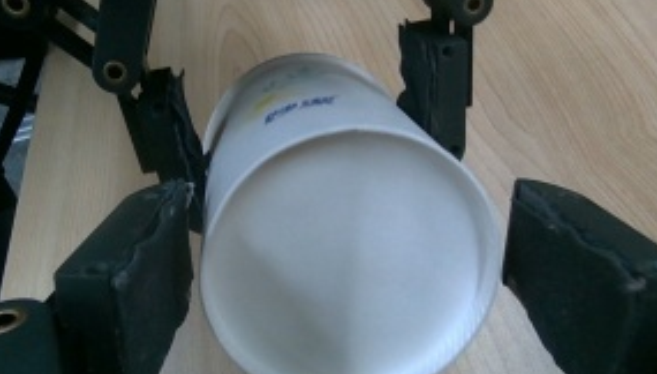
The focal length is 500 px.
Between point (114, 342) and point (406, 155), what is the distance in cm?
5.2

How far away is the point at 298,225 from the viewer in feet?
0.282

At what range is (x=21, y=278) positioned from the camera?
22.7cm

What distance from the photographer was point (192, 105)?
0.918ft

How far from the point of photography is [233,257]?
0.087m

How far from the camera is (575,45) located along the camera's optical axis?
269 millimetres

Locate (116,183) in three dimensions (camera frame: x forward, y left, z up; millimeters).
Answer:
(253, 109, 2)

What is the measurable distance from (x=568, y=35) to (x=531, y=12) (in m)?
0.027

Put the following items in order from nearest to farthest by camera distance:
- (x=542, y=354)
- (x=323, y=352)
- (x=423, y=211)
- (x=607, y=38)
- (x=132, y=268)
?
(x=132, y=268) → (x=423, y=211) → (x=323, y=352) → (x=542, y=354) → (x=607, y=38)

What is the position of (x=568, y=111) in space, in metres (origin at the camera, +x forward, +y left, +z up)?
(0.243, -0.114, 0.036)

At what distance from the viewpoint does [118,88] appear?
0.326 feet

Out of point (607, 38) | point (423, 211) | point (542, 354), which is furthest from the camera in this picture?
point (607, 38)

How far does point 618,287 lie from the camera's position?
0.070 m

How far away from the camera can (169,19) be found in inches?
13.09

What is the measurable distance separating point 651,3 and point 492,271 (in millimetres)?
268

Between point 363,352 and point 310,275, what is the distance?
0.031 metres

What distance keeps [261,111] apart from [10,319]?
0.058 metres

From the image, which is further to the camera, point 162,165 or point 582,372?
point 162,165

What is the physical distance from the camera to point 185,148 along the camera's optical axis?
0.109 metres

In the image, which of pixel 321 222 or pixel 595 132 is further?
pixel 595 132

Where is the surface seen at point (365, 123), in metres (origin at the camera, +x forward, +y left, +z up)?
(0.082, -0.006, 0.010)
